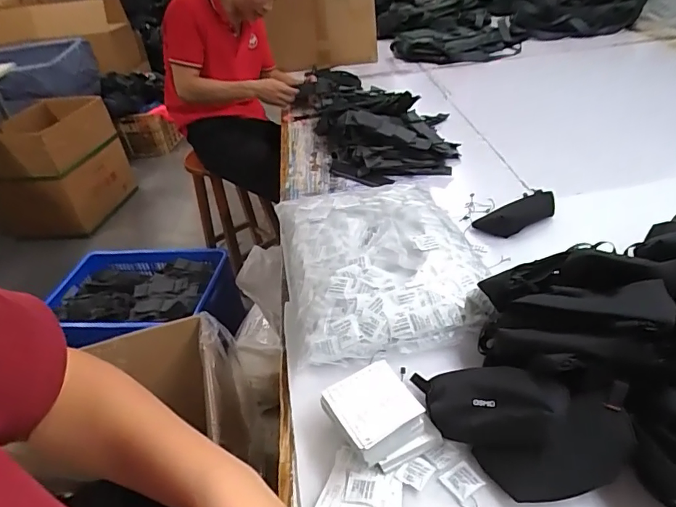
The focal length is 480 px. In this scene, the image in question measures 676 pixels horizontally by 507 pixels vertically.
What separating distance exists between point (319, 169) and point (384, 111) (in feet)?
0.92

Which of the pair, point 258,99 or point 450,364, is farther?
point 258,99

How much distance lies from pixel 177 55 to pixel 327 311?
1313 mm

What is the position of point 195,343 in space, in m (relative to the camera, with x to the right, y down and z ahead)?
(-0.324, 0.206, 1.091)

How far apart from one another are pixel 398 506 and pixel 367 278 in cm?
34.3

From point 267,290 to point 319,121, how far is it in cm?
64.3

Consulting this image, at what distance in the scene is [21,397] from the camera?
0.863 ft

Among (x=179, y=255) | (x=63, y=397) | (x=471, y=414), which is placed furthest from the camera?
(x=179, y=255)

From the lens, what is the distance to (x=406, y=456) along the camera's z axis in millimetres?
608

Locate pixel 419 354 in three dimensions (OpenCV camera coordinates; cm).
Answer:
(12.9, 15.8, 74.2)

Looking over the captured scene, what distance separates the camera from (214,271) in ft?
6.07

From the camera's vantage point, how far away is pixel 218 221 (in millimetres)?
2067

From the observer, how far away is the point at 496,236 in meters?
1.03

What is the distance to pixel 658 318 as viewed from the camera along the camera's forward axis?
0.54 m

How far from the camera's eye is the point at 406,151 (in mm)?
1317

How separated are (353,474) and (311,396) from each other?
129 mm

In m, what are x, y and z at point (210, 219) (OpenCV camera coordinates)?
(-0.566, -0.149, 2.123)

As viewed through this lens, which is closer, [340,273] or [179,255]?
[340,273]

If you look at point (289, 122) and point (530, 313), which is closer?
point (530, 313)

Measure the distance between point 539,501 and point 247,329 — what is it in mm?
1168

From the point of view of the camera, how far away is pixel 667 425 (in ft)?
1.70

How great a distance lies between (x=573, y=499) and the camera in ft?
1.78

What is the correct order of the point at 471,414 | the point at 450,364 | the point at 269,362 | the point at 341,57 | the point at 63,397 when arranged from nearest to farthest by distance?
the point at 63,397, the point at 471,414, the point at 450,364, the point at 269,362, the point at 341,57
